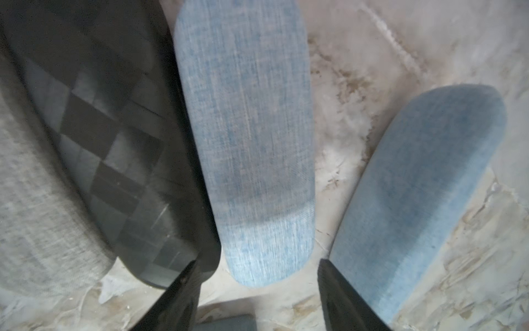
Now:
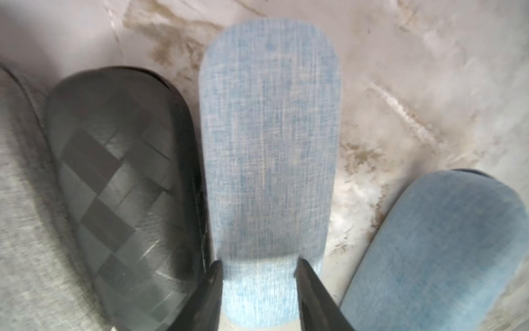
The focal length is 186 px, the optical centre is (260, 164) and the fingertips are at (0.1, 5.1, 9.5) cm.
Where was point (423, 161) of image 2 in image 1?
[409, 91]
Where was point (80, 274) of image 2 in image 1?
[69, 186]
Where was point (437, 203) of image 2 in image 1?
[423, 115]
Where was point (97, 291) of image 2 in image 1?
[92, 211]
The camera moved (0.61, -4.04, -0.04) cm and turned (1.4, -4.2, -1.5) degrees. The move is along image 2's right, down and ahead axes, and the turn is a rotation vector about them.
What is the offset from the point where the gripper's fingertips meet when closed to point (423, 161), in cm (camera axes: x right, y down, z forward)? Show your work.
Same point in image 1: (409, 91)
Lens distortion: small
With the camera's turn undone = (409, 91) rotated by (-1.4, 4.2, 1.5) degrees = (433, 96)
Disparity in y = 96 − 161 = -65 px
Pixels from centre = 96 − 164 = -68 px
Depth = (focal length × move down − pixels from centre × move ahead) / disparity = (186 × (-4.04) − (-68) × (-0.04)) / (-65) = (-751.44 − 2.72) / (-65) = -754.16 / (-65) = 11.6 cm
Right of the camera = (x − centre x) × depth / focal length = (423 − 260) × 11.6 / 186 = 10.2 cm
Down from the camera = (y − centre y) × depth / focal length = (161 − 164) × 11.6 / 186 = -0.2 cm
Offset = (right, down, depth) − fingertips = (10.2, -0.2, 11.6) − (0.1, 5.1, 9.5) = (10.1, -5.3, 2.1) cm
Between the fingers? no
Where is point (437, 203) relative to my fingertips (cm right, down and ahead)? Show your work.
Same point in image 1: (423, 115)
Lens distortion: small
With the camera's turn undone = (423, 115) rotated by (-1.4, 4.2, 1.5) degrees = (449, 121)
Disparity in y = 121 − 203 = -82 px
Pixels from centre = 121 − 164 = -43 px
Depth = (focal length × move down − pixels from centre × move ahead) / disparity = (186 × (-4.04) − (-43) × (-0.04)) / (-82) = (-751.44 − 1.72) / (-82) = -753.16 / (-82) = 9.2 cm
Right of the camera = (x − centre x) × depth / focal length = (437 − 260) × 9.2 / 186 = 8.8 cm
Down from the camera = (y − centre y) × depth / focal length = (203 − 164) × 9.2 / 186 = 1.9 cm
Offset = (right, down, depth) − fingertips = (8.8, 1.9, 9.2) − (0.1, 5.1, 9.5) = (8.7, -3.2, -0.3) cm
Between the fingers? no
